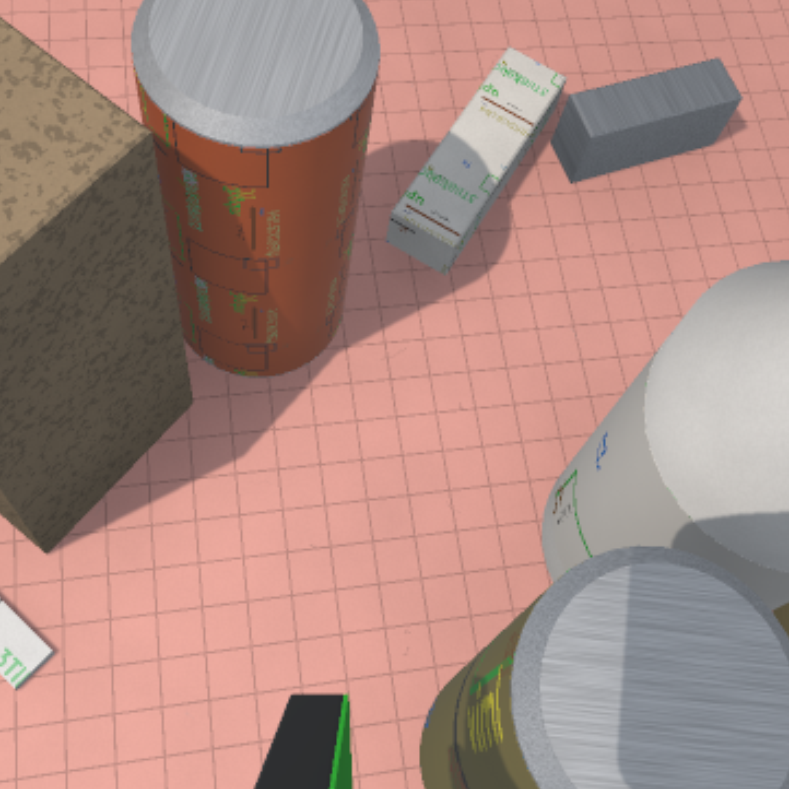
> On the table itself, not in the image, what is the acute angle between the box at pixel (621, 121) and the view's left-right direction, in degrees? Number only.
20
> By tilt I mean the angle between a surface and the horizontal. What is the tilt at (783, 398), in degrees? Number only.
60
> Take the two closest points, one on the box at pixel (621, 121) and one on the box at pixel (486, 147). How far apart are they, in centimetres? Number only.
0.5
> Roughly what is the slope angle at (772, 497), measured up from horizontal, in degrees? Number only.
60
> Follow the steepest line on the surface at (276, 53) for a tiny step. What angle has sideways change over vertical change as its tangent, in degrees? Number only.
90
